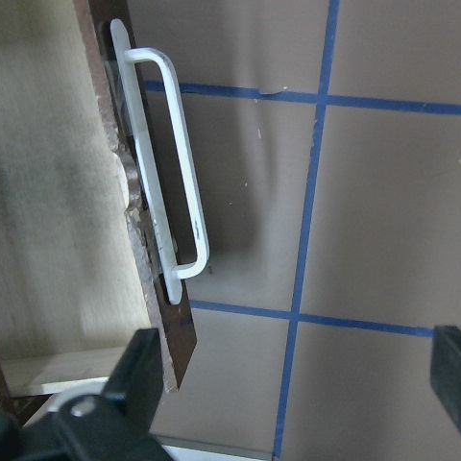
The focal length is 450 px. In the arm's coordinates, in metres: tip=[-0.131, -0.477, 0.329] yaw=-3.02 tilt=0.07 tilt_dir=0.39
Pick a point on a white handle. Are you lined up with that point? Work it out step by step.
White handle: at (128, 57)
Spot straight below the gripper: (301, 197)
Gap right in the image ≈ -0.115 m
Gap up in the image ≈ 0.121 m
Image right, in the arm's axes = (cos(yaw), sin(yaw)) = (cos(-3.02), sin(-3.02)) = (-0.993, -0.121)
Image up, in the arm's axes = (-sin(yaw), cos(yaw)) = (0.121, -0.993)
Move = gap right · image right + gap up · image up = -0.115 · (-0.993, -0.121) + 0.121 · (0.121, -0.993) = (0.129, -0.106) m
Target = tip + move = (-0.131, -0.477) + (0.129, -0.106) = (-0.002, -0.583) m
Length of the move = √(0.129² + (-0.106)²) = 0.167 m
Lined up (within 0.02 m)? 0.167 ≥ 0.02, so no
